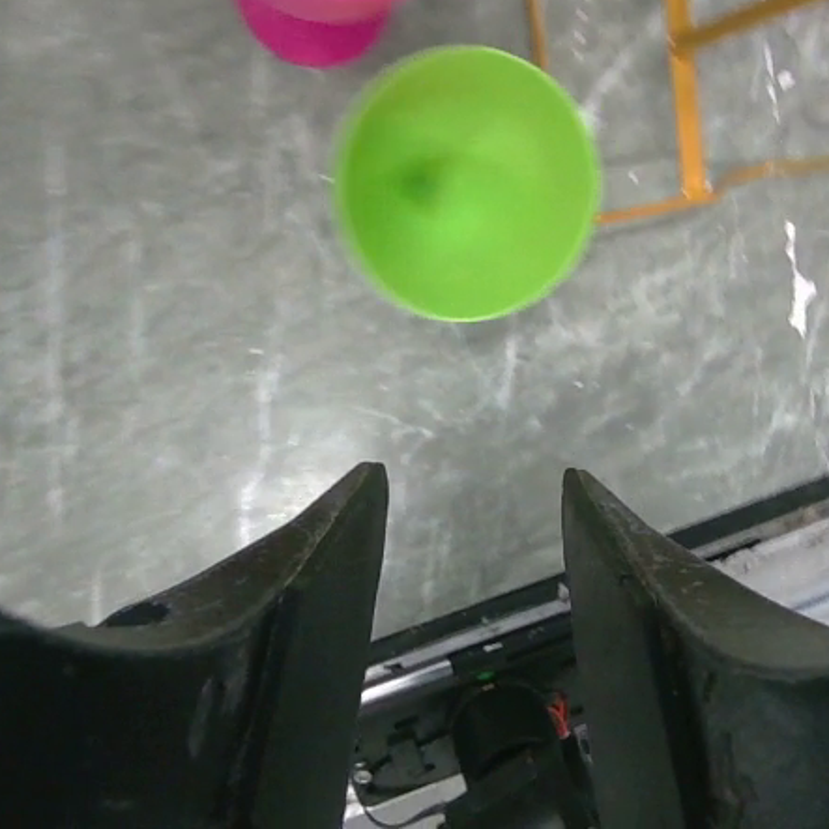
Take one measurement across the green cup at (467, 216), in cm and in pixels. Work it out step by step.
True span ≈ 8.2 cm
Endpoints: (467, 47), (467, 320)
Span in pixels = 320 − 47 = 273 px
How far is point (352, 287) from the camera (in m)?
0.39
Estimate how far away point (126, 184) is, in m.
0.35
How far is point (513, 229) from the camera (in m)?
0.28
